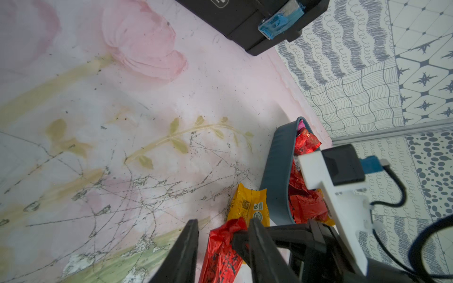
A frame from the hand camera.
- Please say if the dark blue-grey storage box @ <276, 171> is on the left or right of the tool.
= right
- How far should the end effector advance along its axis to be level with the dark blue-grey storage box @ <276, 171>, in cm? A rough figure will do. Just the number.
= 19
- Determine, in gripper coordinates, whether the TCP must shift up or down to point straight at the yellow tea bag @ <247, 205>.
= down
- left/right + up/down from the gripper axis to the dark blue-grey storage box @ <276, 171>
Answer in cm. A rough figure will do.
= right by 10 and down by 11
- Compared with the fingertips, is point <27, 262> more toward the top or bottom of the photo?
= bottom
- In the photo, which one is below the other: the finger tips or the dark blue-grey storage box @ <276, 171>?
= the finger tips
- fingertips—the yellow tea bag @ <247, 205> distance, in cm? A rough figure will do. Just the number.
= 17
